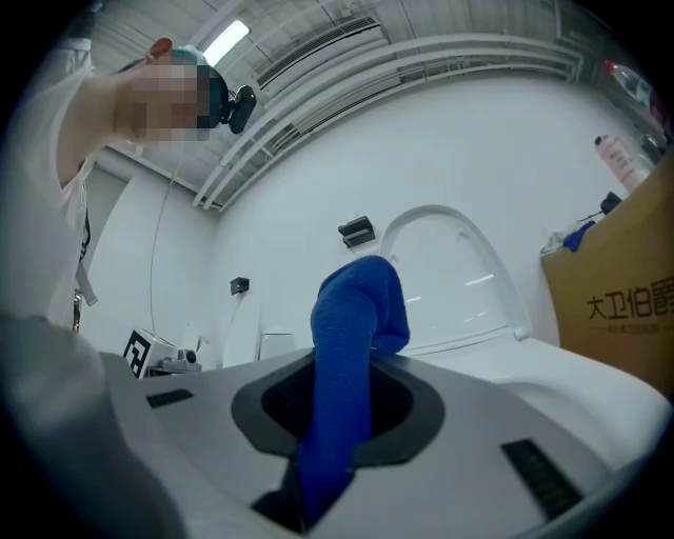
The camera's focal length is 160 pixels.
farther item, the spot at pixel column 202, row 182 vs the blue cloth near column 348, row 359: the spot at pixel column 202, row 182
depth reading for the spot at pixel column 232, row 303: 1.38 metres
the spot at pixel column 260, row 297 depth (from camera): 1.18 metres
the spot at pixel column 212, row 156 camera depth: 1.54 metres
